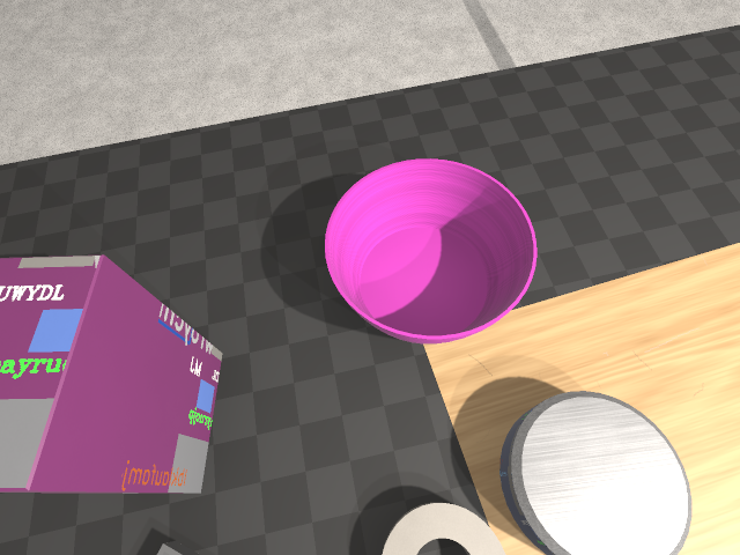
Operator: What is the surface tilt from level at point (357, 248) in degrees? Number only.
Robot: 71
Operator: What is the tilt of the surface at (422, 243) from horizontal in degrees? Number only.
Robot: 0
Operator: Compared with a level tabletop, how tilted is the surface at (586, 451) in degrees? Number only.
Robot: 0
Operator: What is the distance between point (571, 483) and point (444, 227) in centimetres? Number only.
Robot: 17.4
